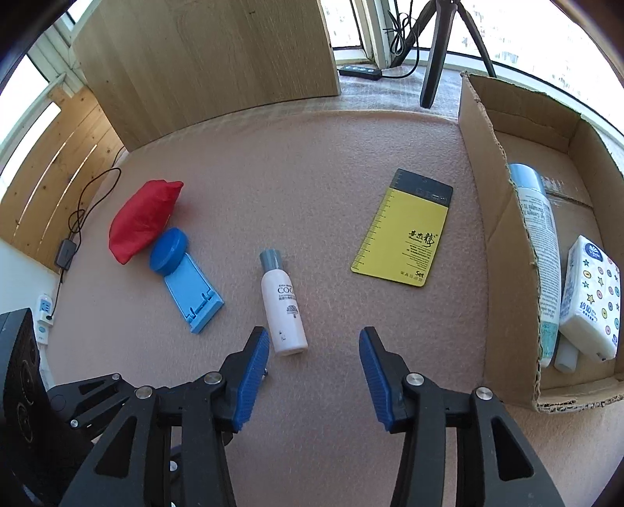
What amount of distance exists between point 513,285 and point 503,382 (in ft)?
0.166

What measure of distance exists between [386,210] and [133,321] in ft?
0.886

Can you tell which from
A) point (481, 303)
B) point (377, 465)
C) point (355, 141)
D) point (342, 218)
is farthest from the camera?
point (355, 141)

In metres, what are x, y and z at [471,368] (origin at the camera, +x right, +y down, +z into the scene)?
(0.097, 0.061, 0.116)

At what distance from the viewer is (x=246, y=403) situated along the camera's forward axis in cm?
7.3

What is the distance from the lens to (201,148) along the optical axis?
0.956 ft

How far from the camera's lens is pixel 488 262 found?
0.131 m

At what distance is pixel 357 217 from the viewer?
0.579 ft

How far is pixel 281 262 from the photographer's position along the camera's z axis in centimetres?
17.3

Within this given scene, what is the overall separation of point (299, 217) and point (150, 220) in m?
0.157

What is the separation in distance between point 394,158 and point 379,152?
1.6cm

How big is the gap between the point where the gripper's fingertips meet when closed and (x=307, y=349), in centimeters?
2.5

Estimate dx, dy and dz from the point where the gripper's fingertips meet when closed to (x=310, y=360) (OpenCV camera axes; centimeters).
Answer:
(-0.3, 2.2, 1.7)

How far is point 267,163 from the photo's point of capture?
0.230 meters

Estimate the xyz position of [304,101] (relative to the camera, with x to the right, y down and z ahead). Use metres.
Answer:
(-0.012, -0.229, 0.269)

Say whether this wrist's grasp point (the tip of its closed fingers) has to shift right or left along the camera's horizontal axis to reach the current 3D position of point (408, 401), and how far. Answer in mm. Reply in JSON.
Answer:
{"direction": "right", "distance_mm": 31}

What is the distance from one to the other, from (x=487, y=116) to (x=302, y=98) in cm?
25.3

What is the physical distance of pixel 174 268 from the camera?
202 mm

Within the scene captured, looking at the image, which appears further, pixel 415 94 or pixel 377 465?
pixel 415 94

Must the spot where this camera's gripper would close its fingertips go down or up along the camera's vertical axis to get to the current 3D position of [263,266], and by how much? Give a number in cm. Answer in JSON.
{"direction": "up", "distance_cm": 3.9}

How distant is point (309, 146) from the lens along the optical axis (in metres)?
0.223

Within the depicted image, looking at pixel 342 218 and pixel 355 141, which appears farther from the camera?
pixel 355 141

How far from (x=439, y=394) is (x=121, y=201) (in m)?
0.506

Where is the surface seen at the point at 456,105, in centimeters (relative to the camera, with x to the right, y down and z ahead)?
(17.4, -20.0, 20.3)

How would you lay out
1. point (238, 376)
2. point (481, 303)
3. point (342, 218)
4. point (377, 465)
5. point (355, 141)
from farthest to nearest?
1. point (355, 141)
2. point (342, 218)
3. point (481, 303)
4. point (377, 465)
5. point (238, 376)

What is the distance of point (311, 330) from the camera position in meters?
0.153

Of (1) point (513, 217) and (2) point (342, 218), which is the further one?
(2) point (342, 218)
